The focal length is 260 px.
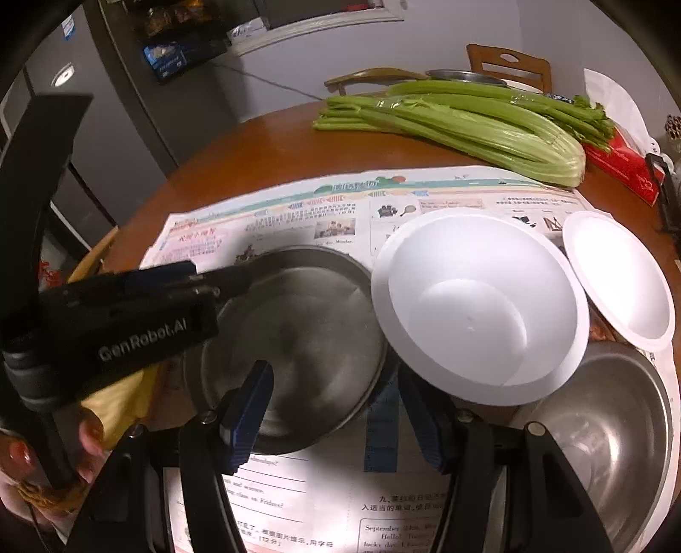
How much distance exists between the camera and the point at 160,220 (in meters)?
0.33

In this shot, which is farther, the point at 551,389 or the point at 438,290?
the point at 438,290

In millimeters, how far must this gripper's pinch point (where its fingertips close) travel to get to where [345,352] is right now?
23

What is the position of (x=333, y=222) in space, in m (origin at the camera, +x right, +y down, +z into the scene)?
(-0.004, -0.064, 0.218)

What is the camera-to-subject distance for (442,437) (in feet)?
0.22

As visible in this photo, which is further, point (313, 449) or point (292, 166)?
point (292, 166)

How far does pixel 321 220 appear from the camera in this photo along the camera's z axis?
0.22 meters

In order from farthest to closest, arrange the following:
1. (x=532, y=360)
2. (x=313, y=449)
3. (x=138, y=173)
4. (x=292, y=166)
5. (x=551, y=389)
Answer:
(x=138, y=173) → (x=292, y=166) → (x=313, y=449) → (x=532, y=360) → (x=551, y=389)

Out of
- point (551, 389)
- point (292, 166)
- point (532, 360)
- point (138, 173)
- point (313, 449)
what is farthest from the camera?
point (138, 173)

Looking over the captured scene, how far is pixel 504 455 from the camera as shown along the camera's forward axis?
59 millimetres

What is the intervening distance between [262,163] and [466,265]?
0.32 metres

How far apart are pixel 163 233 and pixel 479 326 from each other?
379 millimetres

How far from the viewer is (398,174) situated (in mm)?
243

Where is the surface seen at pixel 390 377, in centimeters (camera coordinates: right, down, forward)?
(2.9, 4.4, 13.7)

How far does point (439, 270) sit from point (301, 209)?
0.15 metres

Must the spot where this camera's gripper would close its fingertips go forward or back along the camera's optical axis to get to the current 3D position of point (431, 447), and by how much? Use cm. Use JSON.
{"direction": "back", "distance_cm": 5.9}

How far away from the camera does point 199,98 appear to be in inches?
30.16

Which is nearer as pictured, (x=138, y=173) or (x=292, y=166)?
(x=292, y=166)

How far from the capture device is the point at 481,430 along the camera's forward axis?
0.06 meters

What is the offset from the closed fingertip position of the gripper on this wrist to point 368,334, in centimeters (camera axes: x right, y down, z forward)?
(1.7, -1.4, 2.5)

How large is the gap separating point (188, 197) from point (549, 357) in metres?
0.46

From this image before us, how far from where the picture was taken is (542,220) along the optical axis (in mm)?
174

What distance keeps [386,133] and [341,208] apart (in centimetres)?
18.5

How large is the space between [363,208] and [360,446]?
0.19m

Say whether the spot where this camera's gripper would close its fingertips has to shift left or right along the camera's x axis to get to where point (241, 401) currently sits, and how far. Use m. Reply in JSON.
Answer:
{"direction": "left", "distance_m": 0.035}

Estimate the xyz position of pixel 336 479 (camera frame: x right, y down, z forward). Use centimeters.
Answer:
(0.0, 9.4, 11.2)

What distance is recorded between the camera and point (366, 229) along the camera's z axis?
205mm
